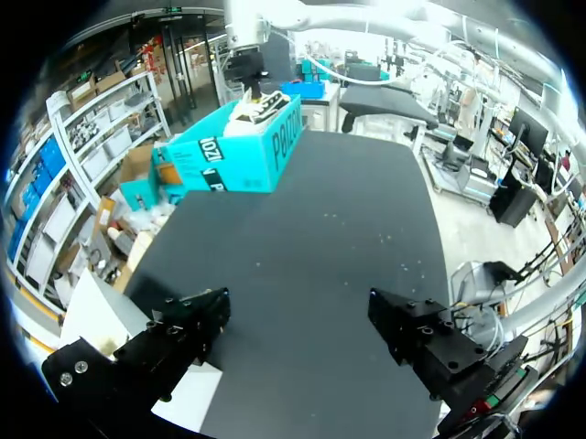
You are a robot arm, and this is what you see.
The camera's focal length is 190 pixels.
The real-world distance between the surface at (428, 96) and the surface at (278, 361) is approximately 184.4 inches.
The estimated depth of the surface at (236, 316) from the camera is 11.2 inches.
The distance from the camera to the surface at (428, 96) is 106.2 inches.
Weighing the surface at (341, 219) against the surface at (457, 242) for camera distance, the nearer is the surface at (341, 219).
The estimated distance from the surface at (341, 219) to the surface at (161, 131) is 95.9 inches.
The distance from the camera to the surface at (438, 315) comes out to 2.4 inches.
